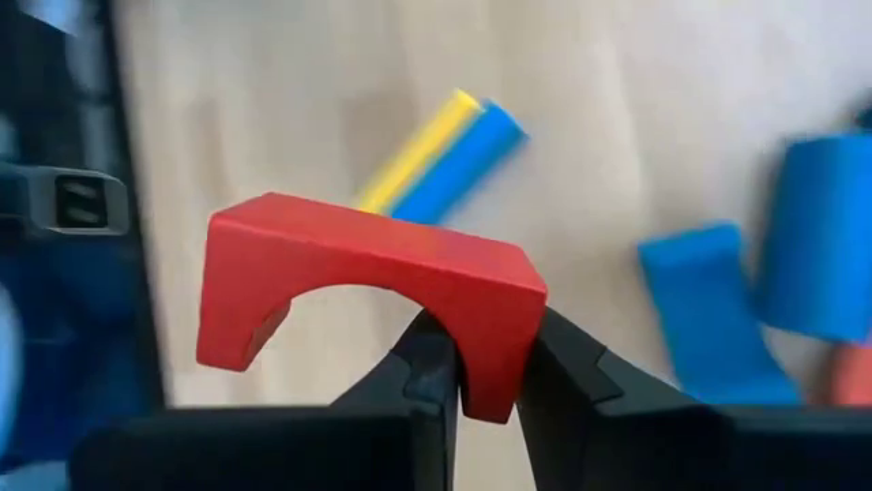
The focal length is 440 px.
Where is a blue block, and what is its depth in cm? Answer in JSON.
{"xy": [728, 370], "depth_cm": 14.2}
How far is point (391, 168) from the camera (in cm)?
19.9
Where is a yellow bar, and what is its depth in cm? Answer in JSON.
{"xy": [438, 135], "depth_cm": 18.9}
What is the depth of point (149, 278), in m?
0.32
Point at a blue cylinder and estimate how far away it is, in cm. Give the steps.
Position in the image: (815, 266)
Edges: (814, 139), (814, 334)
Apparent span = 334 - 139 = 195 px
Physical span: about 5.9 cm
Depth = focal length * physical span / apparent span = 440 * 5.9 / 195 = 13.3 cm
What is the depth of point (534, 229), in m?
0.20
